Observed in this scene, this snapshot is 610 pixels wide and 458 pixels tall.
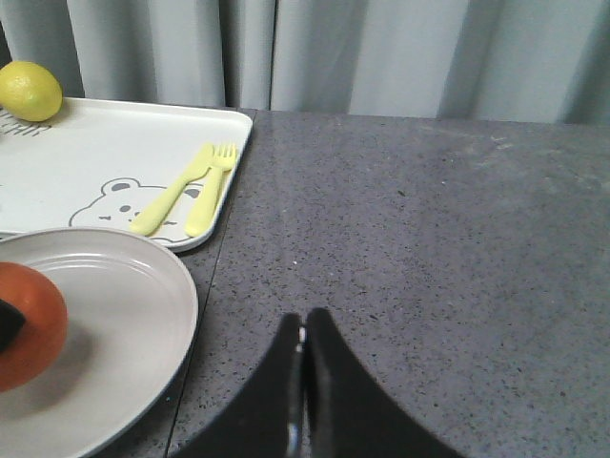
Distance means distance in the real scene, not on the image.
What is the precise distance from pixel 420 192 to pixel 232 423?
44.6 centimetres

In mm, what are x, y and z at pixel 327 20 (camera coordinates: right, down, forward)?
(32, -251, 600)

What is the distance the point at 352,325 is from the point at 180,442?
0.447 feet

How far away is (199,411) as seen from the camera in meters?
0.28

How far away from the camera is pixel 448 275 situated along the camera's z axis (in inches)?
15.25

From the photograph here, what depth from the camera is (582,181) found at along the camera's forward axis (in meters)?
0.52

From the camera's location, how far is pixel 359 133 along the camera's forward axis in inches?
23.51

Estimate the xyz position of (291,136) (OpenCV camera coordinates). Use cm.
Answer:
(-1.4, -10.0, 57.9)

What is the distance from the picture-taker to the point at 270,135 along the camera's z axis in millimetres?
579

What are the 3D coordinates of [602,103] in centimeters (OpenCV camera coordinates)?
(42.6, -16.2, 67.1)

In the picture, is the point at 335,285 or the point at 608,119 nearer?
the point at 335,285

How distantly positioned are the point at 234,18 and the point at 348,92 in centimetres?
18.0

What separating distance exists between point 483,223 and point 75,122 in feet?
1.57

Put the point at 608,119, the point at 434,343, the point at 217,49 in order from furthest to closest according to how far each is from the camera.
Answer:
the point at 608,119 > the point at 217,49 > the point at 434,343

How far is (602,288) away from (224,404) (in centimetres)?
31.2

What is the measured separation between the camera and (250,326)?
0.33 meters

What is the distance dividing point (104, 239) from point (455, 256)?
291 millimetres

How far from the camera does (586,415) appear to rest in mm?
289

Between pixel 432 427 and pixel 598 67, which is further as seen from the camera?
pixel 598 67

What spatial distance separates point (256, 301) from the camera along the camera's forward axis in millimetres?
352

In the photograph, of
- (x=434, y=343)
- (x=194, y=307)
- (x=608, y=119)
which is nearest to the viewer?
(x=194, y=307)

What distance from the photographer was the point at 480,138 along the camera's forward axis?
60.2 centimetres

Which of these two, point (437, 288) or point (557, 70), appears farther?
point (557, 70)
